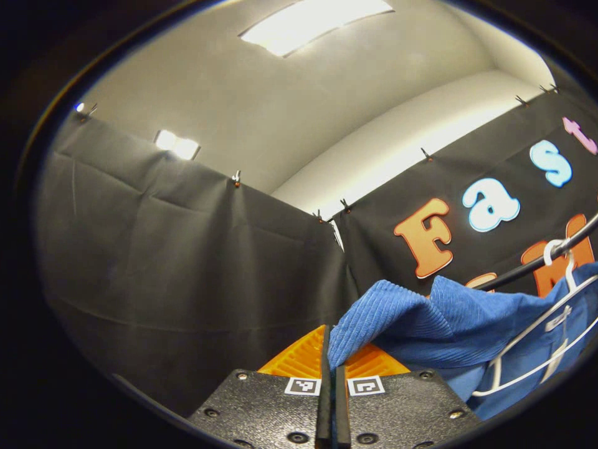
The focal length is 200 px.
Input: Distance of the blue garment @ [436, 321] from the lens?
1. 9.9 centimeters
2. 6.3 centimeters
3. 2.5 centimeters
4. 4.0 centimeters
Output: 1
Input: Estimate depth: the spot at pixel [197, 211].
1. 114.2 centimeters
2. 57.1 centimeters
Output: 2
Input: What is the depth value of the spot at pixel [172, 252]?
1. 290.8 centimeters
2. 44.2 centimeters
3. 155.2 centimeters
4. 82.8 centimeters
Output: 2
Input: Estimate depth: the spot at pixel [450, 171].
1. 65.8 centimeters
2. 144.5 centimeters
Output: 1
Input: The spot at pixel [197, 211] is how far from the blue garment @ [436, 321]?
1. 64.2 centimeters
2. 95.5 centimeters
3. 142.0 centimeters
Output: 1
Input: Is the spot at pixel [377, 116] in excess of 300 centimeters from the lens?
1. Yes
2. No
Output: 2
